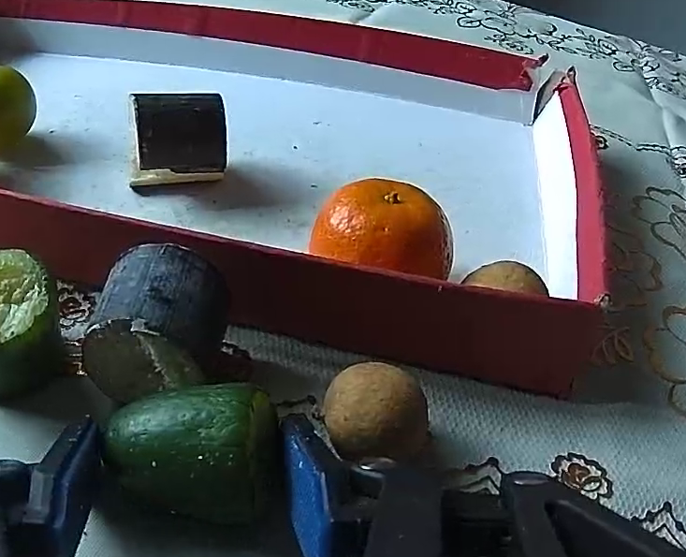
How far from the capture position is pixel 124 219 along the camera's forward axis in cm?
18.1

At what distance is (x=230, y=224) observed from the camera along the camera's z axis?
245 millimetres

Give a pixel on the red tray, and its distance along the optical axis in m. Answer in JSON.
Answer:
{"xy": [383, 313], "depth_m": 0.187}

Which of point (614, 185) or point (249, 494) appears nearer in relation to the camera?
point (249, 494)

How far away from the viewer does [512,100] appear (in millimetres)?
333

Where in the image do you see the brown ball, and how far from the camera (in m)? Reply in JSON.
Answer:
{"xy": [375, 411], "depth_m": 0.158}

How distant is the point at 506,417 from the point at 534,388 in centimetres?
1.3

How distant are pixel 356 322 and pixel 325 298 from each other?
1.2cm

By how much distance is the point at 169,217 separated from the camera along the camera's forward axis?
242 millimetres

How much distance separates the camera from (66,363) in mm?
182

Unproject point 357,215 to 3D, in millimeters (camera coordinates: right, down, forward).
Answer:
(4, -18, 199)

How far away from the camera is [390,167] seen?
0.290 metres

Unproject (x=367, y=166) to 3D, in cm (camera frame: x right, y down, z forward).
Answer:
(1.1, -4.6, 28.8)

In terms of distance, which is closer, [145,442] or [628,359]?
[145,442]

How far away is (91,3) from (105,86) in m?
0.061

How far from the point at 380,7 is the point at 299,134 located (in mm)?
236

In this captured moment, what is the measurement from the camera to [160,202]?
248 mm

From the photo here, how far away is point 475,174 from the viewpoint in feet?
0.963

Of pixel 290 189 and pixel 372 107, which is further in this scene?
pixel 372 107
